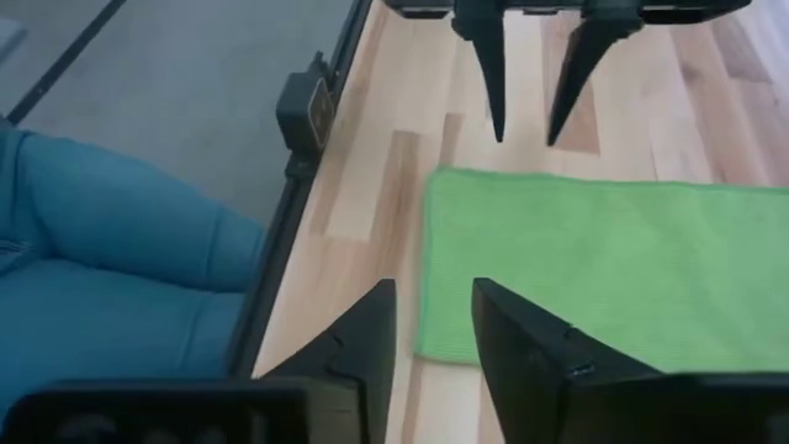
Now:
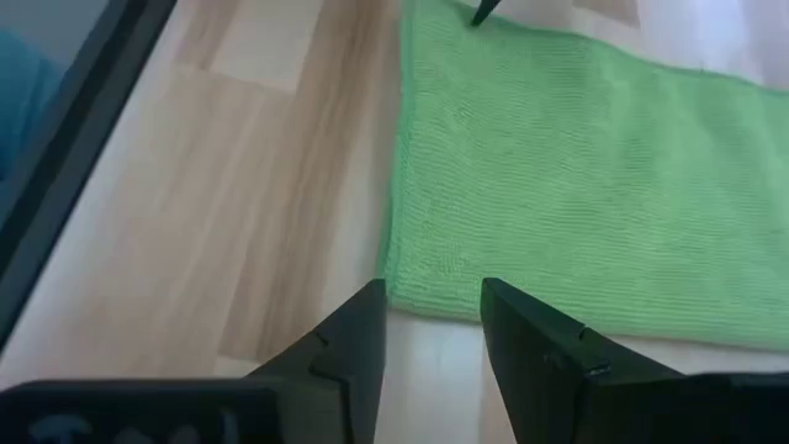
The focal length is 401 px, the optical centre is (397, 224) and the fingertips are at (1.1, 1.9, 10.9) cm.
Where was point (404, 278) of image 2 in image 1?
[428, 341]
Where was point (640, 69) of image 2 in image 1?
[592, 189]
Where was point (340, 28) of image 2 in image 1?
[391, 198]
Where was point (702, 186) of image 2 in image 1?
[641, 266]
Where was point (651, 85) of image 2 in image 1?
[601, 199]
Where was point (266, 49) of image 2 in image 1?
[352, 218]
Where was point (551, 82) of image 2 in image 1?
[525, 209]
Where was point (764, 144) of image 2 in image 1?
[698, 227]
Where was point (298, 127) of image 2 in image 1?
[371, 262]
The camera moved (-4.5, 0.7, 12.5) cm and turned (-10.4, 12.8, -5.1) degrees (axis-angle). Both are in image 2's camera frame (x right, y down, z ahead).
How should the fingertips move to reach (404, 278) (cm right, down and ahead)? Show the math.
Same point in image 1: (428, 341)
Lens distortion: small
Without the rotation = (428, 341) rotated by (10.4, -12.8, 5.1) degrees = (331, 264)
Shift in x = 331 - 404 = -73 px
Pixels from centre = 331 - 397 = -66 px
Depth = (focal length × move right - pixels from centre × move ahead) / shift = (401 × (-4.5) - (-66) × 12.5) / (-73) = (-1804.5 - (-825)) / (-73) = -979.5 / (-73) = 13.4 cm
Right of the camera = (x - centre x) × depth / focal length = (404 - 397) × 13.4 / 401 = 0.2 cm
Down from the camera = (y - centre y) × depth / focal length = (278 - 224) × 13.4 / 401 = 1.8 cm
Offset = (right, down, depth) - fingertips = (0.2, 1.8, 13.4) - (1.1, 1.9, 10.9) = (-0.9, -0.1, 2.5) cm
Between the fingers? no
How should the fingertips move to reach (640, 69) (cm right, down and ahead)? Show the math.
Same point in image 1: (592, 189)
Lens distortion: small
Without the rotation = (592, 189) rotated by (10.4, -12.8, 5.1) degrees = (500, 132)
Shift in x = 500 - 640 = -140 px
Pixels from centre = 500 - 397 = 103 px
Depth = (focal length × move right - pixels from centre × move ahead) / shift = (401 × (-4.5) - 103 × 12.5) / (-140) = (-1804.5 - 1287.5) / (-140) = -3092 / (-140) = 22.1 cm
Right of the camera ≈ 13.6 cm
Down from the camera ≈ -8.7 cm
Offset = (right, down, depth) - fingertips = (13.6, -8.7, 22.1) - (1.1, 1.9, 10.9) = (12.5, -10.6, 11.2) cm
Between the fingers? no
